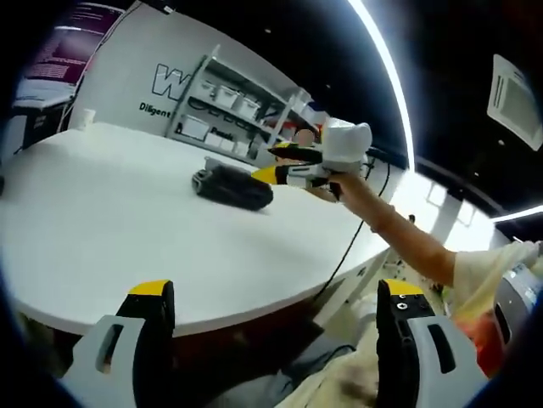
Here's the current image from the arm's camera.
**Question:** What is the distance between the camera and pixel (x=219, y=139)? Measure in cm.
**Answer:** 244.8

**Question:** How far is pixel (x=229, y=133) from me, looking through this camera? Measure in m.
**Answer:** 2.926

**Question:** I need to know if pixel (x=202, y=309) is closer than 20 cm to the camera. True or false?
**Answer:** True

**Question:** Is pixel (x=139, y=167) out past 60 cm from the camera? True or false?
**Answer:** False

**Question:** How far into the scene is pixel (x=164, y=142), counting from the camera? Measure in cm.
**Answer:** 79.4

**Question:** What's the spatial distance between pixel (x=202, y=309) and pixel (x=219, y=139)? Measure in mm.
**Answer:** 2651

